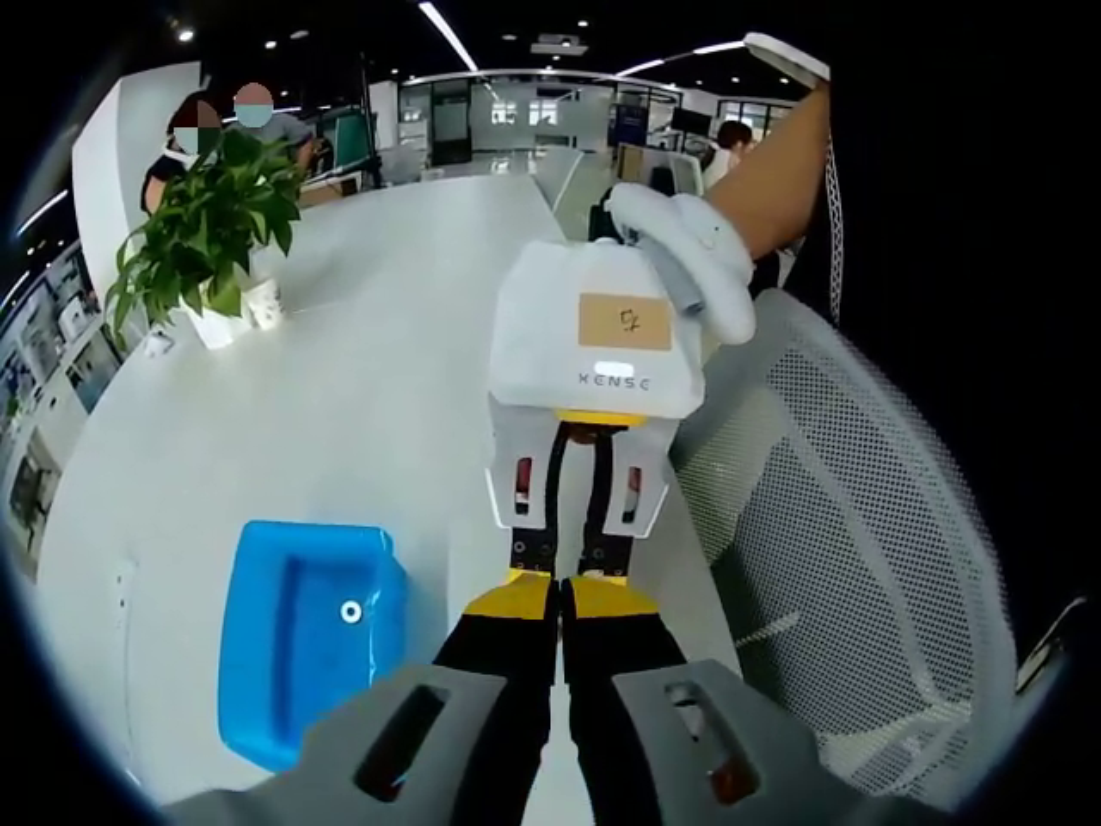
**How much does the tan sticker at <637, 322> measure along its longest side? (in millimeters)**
25 millimetres

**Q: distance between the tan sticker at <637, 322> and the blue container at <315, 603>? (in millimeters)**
267 millimetres

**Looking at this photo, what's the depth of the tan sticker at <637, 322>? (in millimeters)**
93 millimetres

